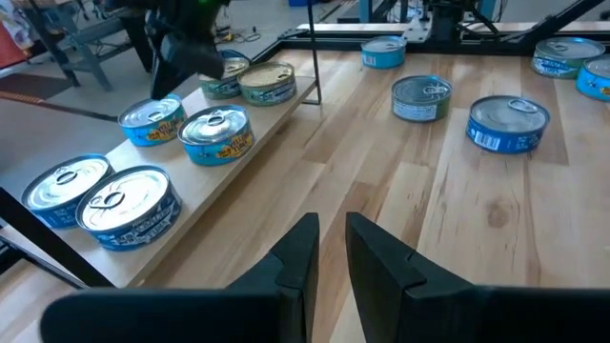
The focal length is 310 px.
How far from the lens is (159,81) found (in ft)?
1.165

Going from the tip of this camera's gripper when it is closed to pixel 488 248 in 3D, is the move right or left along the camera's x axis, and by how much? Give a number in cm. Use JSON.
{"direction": "right", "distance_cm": 15.5}

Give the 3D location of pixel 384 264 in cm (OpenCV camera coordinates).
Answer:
(1.7, 2.0, 6.8)

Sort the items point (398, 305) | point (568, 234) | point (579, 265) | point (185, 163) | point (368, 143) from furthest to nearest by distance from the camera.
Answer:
point (368, 143), point (185, 163), point (568, 234), point (579, 265), point (398, 305)

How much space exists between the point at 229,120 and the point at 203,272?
6.83 inches

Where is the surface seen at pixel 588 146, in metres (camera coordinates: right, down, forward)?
(0.329, -0.033, 0.357)

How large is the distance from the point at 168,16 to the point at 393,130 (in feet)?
1.010

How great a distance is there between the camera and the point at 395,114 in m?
0.466

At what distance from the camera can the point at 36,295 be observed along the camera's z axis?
1.017 feet

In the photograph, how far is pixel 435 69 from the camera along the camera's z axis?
1.842ft

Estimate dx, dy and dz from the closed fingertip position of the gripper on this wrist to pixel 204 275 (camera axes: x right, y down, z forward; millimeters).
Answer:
(-110, 80, 191)

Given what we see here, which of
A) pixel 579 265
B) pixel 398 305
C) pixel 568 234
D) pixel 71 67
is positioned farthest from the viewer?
pixel 71 67

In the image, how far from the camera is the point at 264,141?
1.296 feet

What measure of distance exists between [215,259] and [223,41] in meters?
3.925

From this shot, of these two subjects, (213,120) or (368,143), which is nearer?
(213,120)

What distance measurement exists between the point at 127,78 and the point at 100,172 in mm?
3483

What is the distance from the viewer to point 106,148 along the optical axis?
7.250 ft

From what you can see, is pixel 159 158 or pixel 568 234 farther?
pixel 159 158

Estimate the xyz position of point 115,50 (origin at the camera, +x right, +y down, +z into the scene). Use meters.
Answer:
(-2.054, -1.328, 3.288)

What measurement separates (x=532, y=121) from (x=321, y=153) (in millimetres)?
254

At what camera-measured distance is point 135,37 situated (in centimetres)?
309.4

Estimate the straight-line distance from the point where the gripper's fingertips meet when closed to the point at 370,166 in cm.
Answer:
28.7

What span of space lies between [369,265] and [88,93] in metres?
3.778

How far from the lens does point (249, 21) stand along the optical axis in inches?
165.56

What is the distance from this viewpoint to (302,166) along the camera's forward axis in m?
0.406

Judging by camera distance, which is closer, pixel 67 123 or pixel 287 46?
pixel 287 46

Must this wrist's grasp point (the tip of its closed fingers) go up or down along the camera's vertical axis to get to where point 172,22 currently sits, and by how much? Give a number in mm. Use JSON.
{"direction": "up", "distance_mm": 173}
